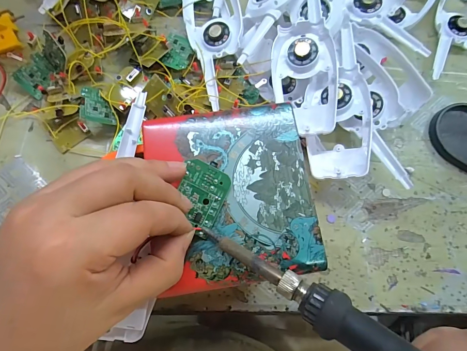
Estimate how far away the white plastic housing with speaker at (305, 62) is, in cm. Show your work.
Edges: (304, 21), (304, 136)
Actual size ≈ 10.7 cm
Apparent size = 136 − 21 = 115 px
Focal length ≈ 300 px
Distance from the camera = focal length × actual size / apparent size = 300 × 10.7 / 115 = 27.9 cm
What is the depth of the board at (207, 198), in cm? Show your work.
Edges: (215, 167), (193, 226)
Actual size ≈ 3.9 cm
Apparent size = √((215 − 193)² + (226 − 167)²) = 63 px
Distance from the camera = focal length × actual size / apparent size = 300 × 3.9 / 63 = 18.6 cm
